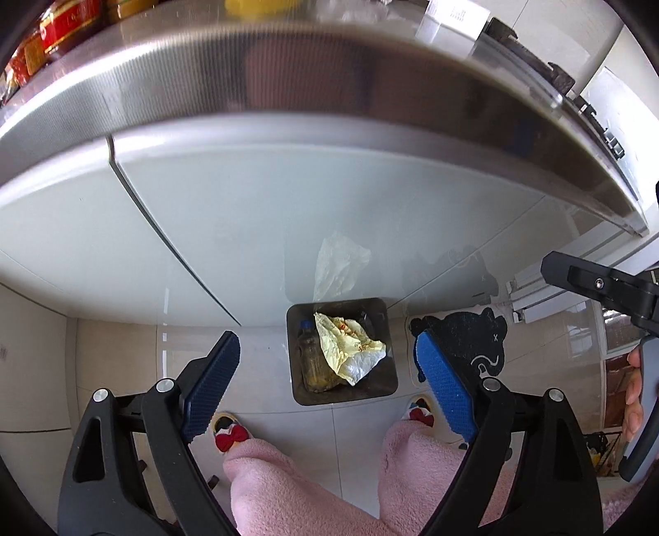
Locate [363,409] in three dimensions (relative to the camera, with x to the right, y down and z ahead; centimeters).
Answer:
(11.0, 47.6, 73.9)

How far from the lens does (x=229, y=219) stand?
198 millimetres

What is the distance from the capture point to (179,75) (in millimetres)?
84

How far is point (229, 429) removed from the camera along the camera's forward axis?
0.593m

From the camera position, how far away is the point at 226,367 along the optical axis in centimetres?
9.7

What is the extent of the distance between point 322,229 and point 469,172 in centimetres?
13.8

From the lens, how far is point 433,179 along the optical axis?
0.173 m

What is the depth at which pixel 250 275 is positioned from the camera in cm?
32.2

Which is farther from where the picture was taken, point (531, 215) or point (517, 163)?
point (531, 215)

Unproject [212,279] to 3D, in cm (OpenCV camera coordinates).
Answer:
(-16.2, 1.9, 32.4)

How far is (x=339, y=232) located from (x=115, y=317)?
2.550ft

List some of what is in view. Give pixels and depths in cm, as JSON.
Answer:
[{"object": "square metal trash bin", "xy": [299, 388], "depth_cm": 43.0}, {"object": "black cat mat", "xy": [465, 342], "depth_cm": 88.6}, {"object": "plastic bottle", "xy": [309, 355], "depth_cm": 55.2}, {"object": "crumpled yellow paper wrapper", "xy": [351, 346], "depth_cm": 47.4}]

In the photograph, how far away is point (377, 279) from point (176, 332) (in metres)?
0.712

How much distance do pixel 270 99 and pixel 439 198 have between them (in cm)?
15.6

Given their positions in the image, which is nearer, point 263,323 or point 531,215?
point 531,215

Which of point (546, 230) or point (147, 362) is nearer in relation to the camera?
point (546, 230)

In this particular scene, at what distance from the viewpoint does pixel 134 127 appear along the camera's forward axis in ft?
0.330

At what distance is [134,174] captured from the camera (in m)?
0.125
